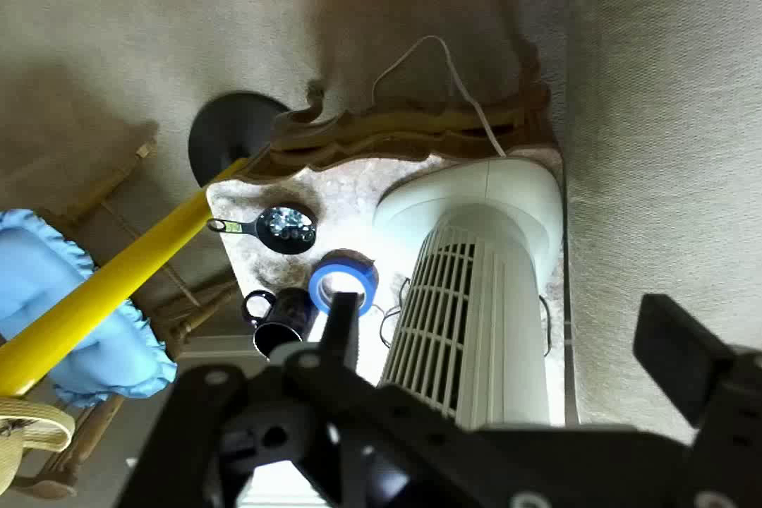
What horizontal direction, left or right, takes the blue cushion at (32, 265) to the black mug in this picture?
right
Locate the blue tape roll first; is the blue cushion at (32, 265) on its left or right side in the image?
left
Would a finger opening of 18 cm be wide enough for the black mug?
yes
